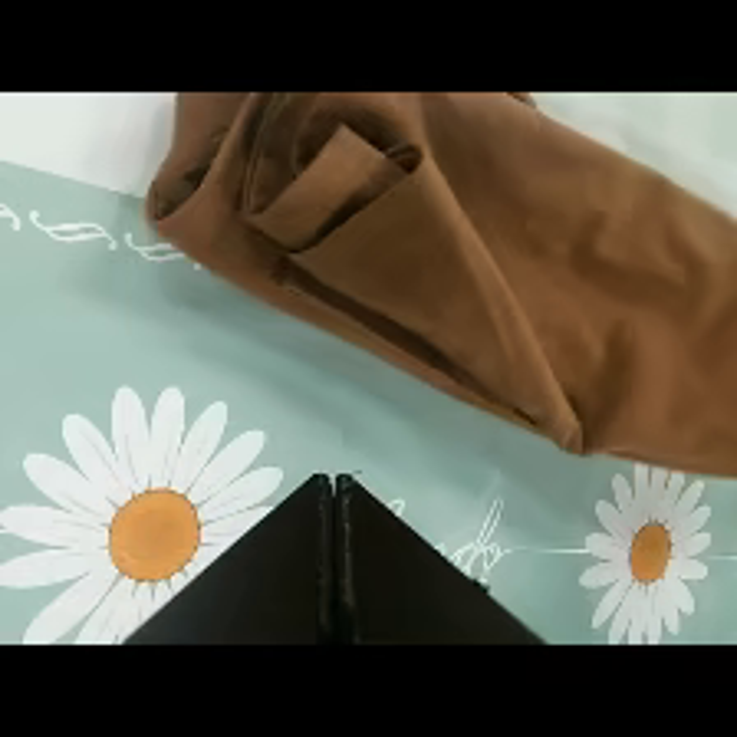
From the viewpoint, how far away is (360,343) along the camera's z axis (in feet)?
1.177

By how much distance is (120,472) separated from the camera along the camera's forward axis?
307 millimetres

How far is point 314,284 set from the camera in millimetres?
346

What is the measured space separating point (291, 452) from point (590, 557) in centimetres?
20.6

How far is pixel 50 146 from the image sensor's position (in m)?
0.287

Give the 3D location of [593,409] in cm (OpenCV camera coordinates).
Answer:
(13.5, 1.5, 42.6)

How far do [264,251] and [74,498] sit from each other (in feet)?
0.410

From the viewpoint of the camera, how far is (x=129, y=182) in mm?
303

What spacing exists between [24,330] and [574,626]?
333 mm

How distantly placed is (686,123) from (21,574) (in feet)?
1.407

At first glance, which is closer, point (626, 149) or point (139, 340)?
point (139, 340)

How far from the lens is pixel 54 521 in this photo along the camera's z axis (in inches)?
11.61

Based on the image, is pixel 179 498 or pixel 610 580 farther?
pixel 610 580

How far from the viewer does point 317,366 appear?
13.81 inches

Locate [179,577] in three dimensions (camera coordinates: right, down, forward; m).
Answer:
(-0.067, 0.080, 0.322)

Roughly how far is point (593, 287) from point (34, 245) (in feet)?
0.916

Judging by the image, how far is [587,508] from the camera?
1.465 ft

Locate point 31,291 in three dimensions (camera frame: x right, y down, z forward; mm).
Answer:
(-113, -33, 287)

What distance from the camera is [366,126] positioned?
344 millimetres

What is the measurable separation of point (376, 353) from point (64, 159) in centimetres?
15.6

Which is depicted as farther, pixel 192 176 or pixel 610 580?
pixel 610 580
